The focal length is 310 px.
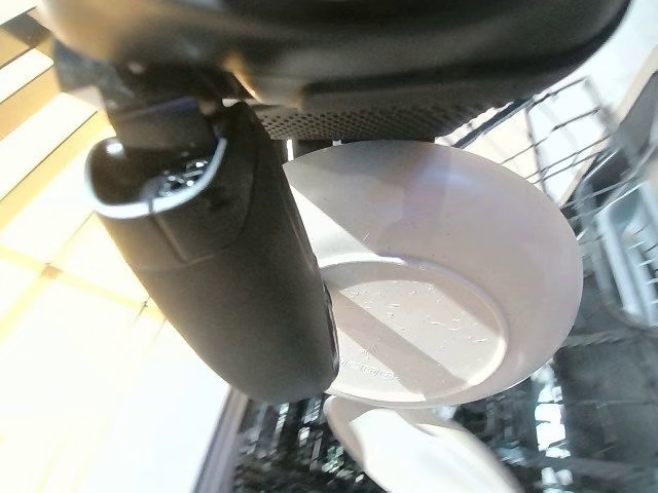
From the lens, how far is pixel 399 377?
0.147m

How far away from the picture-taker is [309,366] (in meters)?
0.083

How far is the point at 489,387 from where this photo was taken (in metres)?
0.136

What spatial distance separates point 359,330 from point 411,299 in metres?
0.030

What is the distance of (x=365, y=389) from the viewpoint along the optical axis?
16.2 cm

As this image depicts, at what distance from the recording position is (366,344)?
134mm

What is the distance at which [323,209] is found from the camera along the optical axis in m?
0.090

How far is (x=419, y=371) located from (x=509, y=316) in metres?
0.048

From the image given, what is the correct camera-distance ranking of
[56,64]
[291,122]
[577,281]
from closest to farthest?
[56,64] < [291,122] < [577,281]

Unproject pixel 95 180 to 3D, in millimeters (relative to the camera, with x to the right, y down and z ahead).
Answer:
(-39, -13, 51)

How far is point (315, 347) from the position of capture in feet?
0.268

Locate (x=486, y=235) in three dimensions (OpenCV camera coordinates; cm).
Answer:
(4.9, -0.7, 9.8)

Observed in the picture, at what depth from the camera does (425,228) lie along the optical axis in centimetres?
9.1

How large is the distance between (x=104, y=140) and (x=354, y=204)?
0.191ft

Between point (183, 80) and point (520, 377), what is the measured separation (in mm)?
152

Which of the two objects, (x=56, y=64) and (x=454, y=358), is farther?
(x=454, y=358)

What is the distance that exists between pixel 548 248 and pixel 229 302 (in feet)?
0.349

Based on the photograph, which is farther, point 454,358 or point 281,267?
point 454,358

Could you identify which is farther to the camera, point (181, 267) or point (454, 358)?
point (454, 358)

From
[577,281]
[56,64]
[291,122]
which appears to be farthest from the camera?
[577,281]

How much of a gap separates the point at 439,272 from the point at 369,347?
0.055m

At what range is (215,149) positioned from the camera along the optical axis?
51 millimetres

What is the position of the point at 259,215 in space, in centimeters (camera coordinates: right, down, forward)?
(-1.3, -0.8, 5.6)
